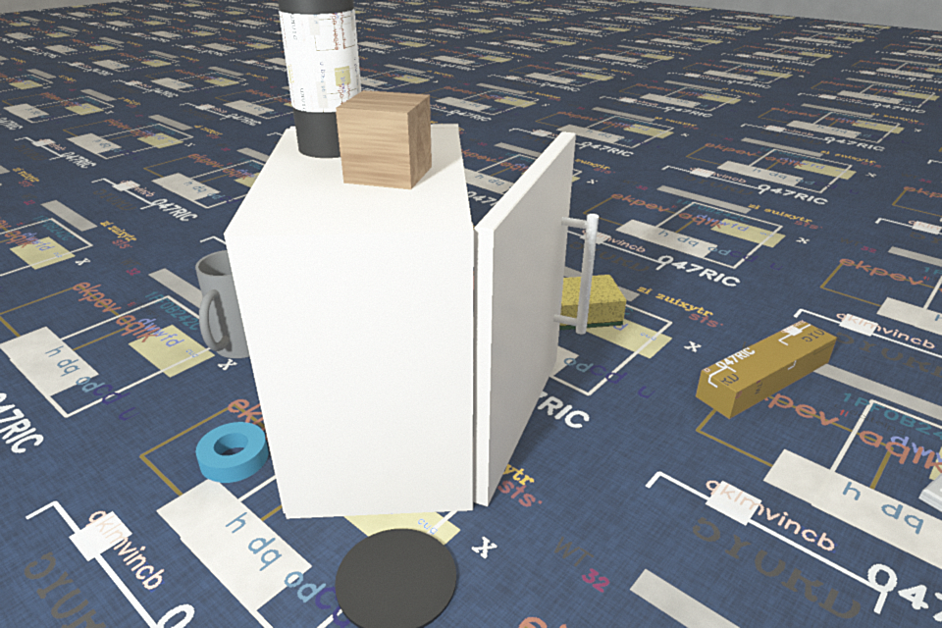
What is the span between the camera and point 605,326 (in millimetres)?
854

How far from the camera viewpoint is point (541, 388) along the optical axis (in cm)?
73.1

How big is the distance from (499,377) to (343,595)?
0.688 feet

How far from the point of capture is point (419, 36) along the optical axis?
8.569ft

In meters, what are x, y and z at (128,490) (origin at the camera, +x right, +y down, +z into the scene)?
(-0.318, 0.163, 0.620)

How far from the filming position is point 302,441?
54.5 cm

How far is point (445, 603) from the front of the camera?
20.31 inches

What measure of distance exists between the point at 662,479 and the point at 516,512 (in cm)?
14.6

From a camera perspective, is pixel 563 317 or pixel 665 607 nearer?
pixel 665 607

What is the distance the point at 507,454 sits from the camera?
0.638 metres

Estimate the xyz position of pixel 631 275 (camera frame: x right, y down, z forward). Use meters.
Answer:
(0.233, -0.056, 0.972)

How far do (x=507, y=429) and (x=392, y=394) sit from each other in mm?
138

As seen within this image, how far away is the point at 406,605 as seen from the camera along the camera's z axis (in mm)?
514

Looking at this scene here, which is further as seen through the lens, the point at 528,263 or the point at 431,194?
the point at 528,263

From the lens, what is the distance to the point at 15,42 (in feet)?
8.194

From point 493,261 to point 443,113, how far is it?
51.72 inches

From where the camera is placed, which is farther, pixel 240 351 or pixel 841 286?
pixel 841 286
